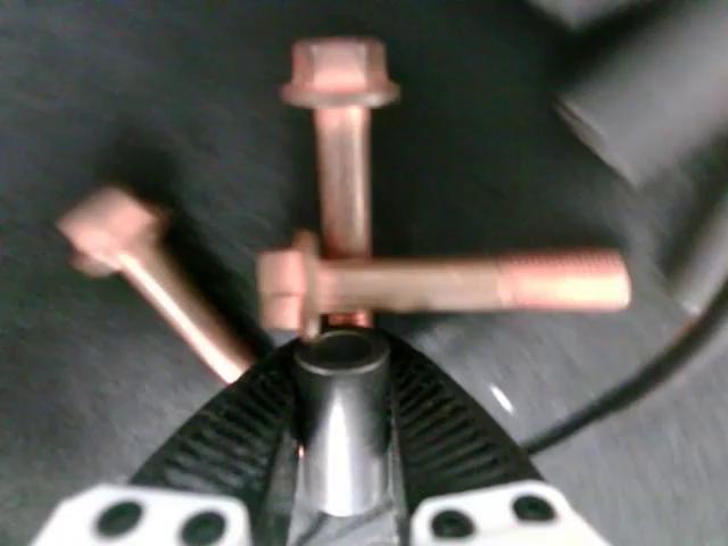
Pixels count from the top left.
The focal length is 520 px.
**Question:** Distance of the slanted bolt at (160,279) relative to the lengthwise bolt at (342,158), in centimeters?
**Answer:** It comes to 5.7 cm.

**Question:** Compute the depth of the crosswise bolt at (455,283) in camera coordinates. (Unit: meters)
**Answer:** The depth is 0.126 m.

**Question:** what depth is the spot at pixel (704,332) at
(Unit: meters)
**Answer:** Roughly 0.150 m.

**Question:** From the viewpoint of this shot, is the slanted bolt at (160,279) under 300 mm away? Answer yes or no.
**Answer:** Yes.

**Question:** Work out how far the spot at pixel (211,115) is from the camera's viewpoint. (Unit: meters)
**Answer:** The spot at pixel (211,115) sits about 0.125 m away.

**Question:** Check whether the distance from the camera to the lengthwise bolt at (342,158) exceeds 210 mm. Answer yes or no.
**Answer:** No.

